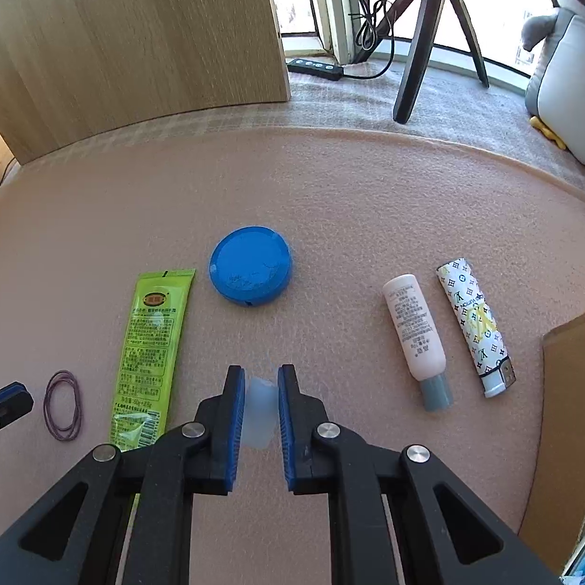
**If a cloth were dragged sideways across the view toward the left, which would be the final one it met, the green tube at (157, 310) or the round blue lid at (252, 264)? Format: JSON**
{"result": "the green tube"}

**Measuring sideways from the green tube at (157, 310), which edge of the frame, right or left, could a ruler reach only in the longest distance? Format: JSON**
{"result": "right"}

